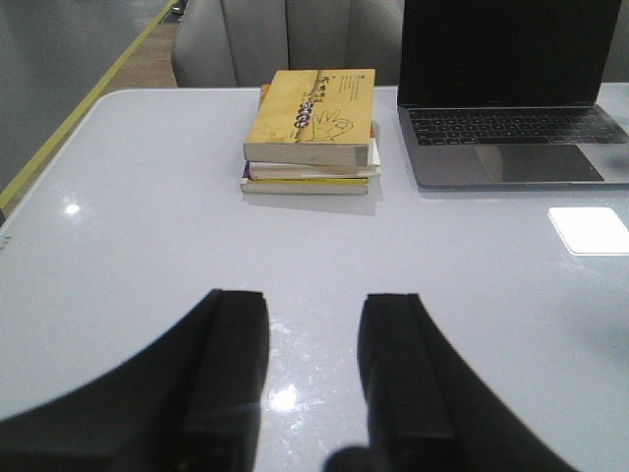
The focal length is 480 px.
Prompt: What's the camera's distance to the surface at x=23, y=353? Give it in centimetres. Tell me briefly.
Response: The depth is 41.0 cm.

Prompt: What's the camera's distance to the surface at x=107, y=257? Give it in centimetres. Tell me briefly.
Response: The depth is 49.9 cm.

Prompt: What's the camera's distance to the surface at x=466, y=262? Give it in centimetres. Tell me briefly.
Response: The depth is 48.9 cm.

